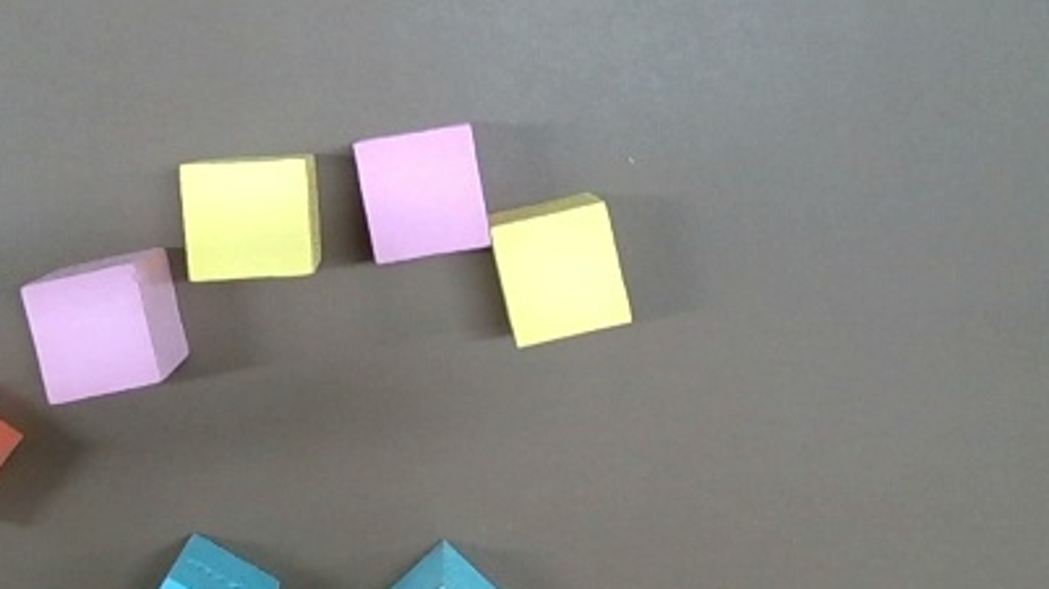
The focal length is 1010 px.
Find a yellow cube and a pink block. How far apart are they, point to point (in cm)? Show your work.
Yellow cube: pixel (557, 248), depth ≈ 50.3 cm
Pink block: pixel (105, 319), depth ≈ 50.8 cm
Offset across the image ≈ 22.9 cm
Depth offset = 50.8 - 50.3 = 0.5 cm
Total distance = sqrt(offset across the image^2 + depth offset^2) = sqrt(22.9^2 + 0.5^2) = 22.9 cm
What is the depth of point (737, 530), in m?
0.585
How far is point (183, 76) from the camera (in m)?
0.549
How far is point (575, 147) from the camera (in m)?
0.555
